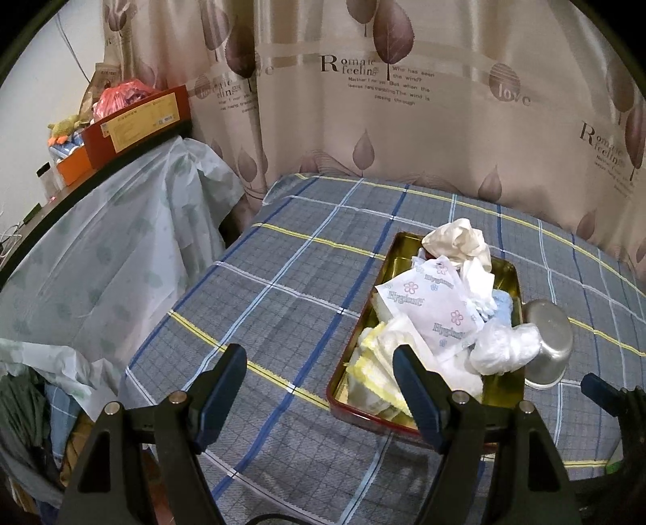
[INFO] distance from the plaid tablecloth at 283,291 to the point at 296,129: 39.1 cm
[INFO] lens-to-point at 296,129 distance: 48.7 cm
[INFO] farther target (the plaid tablecloth at 283,291, the point at 116,343): the point at 116,343
